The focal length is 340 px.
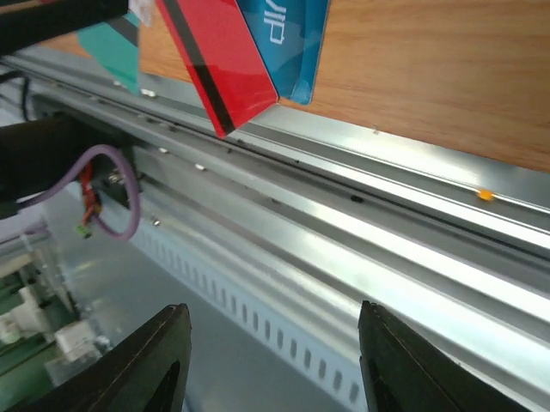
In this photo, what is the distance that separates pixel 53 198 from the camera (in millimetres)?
508

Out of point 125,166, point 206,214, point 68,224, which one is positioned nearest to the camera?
point 206,214

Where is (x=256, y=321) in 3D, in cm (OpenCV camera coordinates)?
(-1.1, 8.4, 23.9)

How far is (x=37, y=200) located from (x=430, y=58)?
32.4 centimetres

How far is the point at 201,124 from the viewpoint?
0.213m

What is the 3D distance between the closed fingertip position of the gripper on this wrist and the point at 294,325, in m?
0.122

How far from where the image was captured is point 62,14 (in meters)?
0.115

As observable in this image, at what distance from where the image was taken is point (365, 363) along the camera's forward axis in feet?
0.309

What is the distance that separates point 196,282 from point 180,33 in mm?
185

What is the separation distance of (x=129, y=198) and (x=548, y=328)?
27.4 centimetres

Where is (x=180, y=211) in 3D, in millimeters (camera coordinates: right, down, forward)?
(-68, 6, 252)

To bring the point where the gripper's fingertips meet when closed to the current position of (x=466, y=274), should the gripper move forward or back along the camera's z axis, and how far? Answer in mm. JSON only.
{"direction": "forward", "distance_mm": 30}

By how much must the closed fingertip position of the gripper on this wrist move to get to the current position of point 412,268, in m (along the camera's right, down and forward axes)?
(0.058, -0.007, 0.046)

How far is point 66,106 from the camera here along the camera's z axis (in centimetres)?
31.5

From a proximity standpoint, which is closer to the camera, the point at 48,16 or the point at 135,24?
the point at 48,16

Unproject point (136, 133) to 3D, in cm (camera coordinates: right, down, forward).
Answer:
(-10.3, -5.3, 25.4)

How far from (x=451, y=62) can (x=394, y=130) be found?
0.094 feet

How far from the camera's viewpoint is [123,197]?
292 mm

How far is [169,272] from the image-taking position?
1.008ft

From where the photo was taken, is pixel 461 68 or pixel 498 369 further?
pixel 498 369

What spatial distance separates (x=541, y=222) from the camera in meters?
0.113

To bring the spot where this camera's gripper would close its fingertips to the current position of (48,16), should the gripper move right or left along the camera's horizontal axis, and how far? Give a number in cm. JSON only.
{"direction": "left", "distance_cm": 7.6}

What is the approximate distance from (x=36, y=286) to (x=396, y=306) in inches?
48.33

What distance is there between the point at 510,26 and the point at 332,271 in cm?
12.1

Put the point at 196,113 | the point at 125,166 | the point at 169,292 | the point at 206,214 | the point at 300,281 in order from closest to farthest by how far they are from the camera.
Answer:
the point at 300,281 < the point at 196,113 < the point at 206,214 < the point at 125,166 < the point at 169,292

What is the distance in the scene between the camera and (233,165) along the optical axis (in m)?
0.194

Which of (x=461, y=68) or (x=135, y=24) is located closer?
(x=461, y=68)
